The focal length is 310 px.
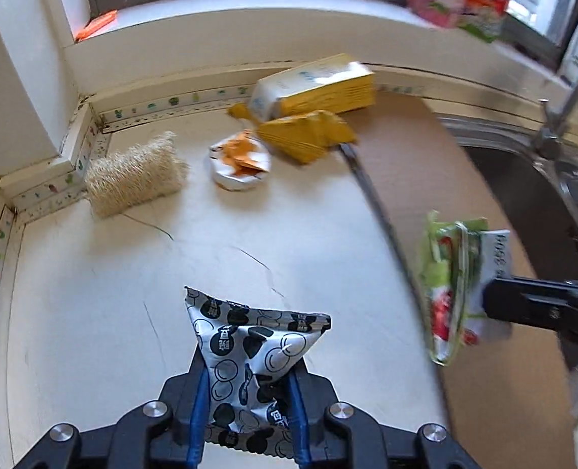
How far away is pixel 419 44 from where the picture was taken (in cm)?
34.6

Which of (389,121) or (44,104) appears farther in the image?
(389,121)

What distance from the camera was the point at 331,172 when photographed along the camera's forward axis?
0.928ft

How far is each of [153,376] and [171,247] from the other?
3.81 inches

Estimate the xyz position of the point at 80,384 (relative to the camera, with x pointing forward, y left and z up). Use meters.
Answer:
(0.155, 0.137, -0.098)

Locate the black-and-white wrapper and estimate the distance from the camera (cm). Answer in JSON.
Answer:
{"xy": [252, 361], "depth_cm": 9.2}

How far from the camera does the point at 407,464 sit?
6.0 cm

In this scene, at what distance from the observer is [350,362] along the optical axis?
0.620ft

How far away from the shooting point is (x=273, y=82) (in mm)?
293

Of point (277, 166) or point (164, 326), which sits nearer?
point (164, 326)

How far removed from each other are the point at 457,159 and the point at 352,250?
0.198m

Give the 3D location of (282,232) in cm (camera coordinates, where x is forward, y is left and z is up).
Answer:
(24.0, 0.5, 0.2)

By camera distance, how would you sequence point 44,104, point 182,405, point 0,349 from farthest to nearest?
point 44,104
point 0,349
point 182,405

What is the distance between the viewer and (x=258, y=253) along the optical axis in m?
0.227

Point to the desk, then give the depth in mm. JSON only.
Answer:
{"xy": [295, 235], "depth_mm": 239}

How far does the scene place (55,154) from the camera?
21.5 cm

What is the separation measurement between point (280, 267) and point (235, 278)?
3.3cm

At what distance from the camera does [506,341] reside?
0.660 feet

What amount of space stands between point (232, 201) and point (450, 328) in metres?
0.192
